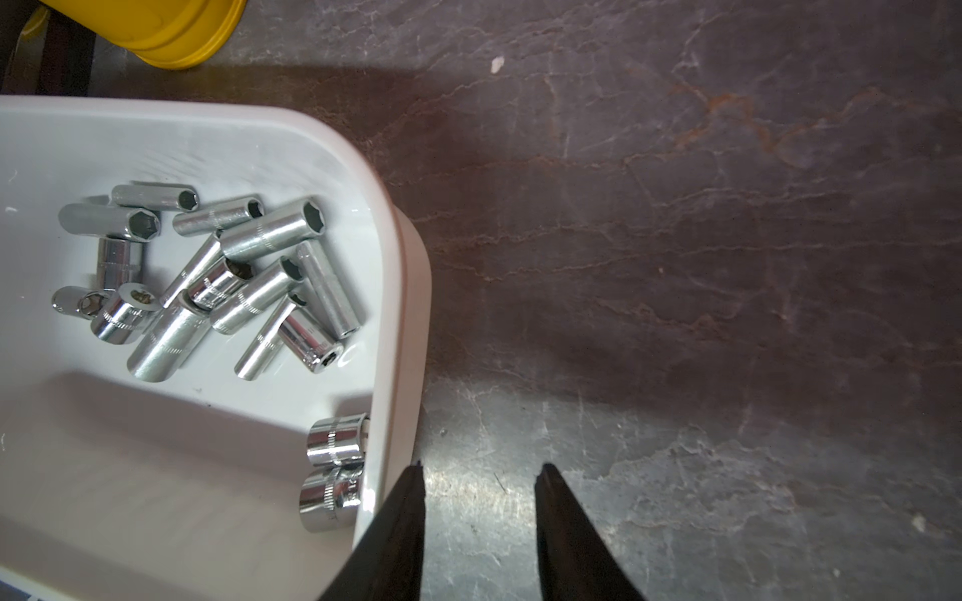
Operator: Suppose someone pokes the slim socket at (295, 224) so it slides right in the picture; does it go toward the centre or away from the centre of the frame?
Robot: Toward the centre.
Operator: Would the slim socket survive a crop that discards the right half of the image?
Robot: Yes.
